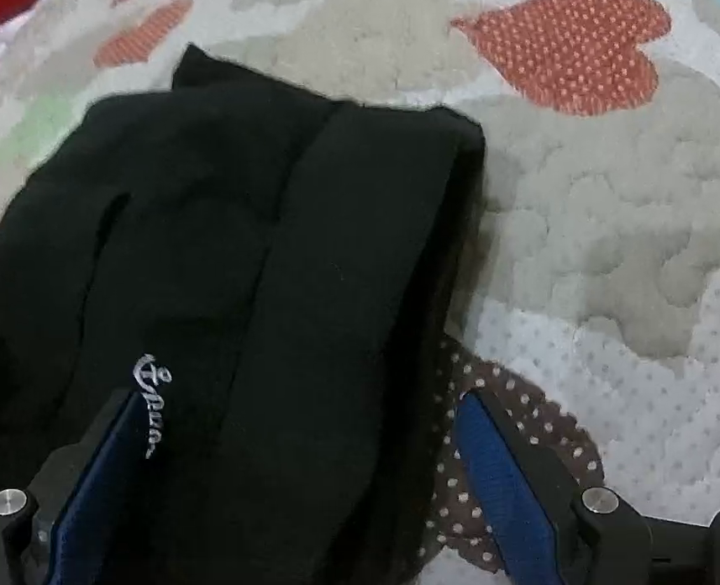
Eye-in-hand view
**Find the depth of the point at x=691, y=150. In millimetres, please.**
141mm

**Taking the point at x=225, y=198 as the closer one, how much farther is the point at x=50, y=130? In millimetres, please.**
167mm

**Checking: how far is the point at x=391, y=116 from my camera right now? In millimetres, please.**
131mm

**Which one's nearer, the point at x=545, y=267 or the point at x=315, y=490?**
The point at x=315, y=490

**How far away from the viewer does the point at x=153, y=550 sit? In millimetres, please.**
103mm

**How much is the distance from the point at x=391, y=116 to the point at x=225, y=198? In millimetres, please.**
49mm

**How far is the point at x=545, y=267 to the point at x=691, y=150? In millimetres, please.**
69mm

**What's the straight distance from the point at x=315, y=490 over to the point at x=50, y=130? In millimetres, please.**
324mm

